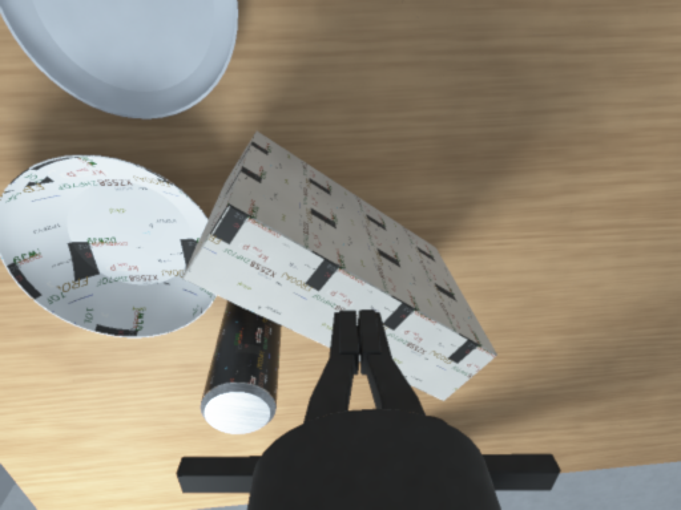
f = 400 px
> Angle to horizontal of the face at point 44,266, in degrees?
roughly 47°
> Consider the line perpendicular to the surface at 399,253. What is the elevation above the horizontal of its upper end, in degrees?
roughly 0°
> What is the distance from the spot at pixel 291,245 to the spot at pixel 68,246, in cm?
roughly 25 cm
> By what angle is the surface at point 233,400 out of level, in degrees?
roughly 0°
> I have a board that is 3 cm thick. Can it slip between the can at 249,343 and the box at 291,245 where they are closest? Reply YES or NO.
YES
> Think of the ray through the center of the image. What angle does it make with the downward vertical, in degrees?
roughly 31°
